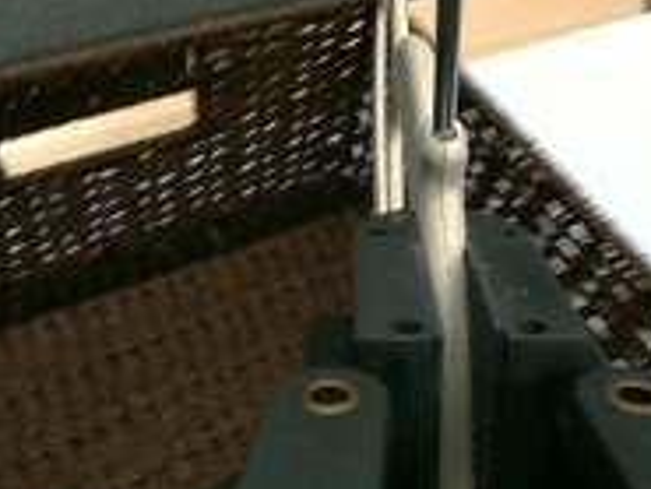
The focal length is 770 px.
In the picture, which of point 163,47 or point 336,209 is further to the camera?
point 336,209

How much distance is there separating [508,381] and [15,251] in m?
0.292

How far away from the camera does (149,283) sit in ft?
1.172

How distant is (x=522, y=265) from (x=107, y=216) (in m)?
0.277

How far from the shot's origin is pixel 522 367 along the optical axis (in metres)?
0.077

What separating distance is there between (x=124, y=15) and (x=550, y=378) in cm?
156.6

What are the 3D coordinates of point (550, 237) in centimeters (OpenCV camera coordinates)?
(8.3, -0.3, 27.6)

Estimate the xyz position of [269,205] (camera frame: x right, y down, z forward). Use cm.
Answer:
(-2.8, -2.0, 39.0)

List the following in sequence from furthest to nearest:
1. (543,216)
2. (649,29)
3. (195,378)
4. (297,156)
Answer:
1. (649,29)
2. (297,156)
3. (195,378)
4. (543,216)

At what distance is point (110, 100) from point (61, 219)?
64mm

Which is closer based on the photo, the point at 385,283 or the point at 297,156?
the point at 385,283

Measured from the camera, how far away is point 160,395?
32.4 centimetres

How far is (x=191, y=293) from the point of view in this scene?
0.356m

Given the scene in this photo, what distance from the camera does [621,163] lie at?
44.9 centimetres

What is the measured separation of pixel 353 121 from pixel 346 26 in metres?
0.058

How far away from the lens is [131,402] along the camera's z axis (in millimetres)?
320

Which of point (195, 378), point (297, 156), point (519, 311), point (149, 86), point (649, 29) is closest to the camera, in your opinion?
point (519, 311)

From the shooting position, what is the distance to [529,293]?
0.086 meters

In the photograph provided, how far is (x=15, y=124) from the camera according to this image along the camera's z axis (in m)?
0.284

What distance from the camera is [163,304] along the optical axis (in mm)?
351

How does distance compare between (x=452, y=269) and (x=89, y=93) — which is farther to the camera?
(x=89, y=93)

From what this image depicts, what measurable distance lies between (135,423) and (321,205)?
0.144m

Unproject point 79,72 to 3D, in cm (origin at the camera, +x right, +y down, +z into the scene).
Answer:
(-9.0, -6.3, 28.3)
